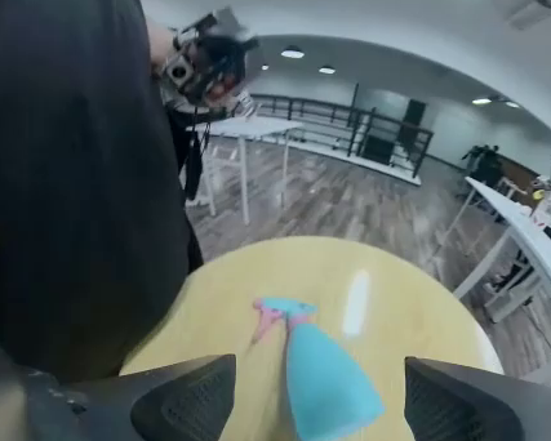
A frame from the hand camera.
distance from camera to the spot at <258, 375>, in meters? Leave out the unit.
0.238
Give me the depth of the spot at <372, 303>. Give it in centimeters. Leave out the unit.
34.4
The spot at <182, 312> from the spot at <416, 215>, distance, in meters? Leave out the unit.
3.177
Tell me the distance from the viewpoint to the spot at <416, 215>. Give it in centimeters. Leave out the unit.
252.1
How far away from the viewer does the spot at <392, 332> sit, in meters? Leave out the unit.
0.285
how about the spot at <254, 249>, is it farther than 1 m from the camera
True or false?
false
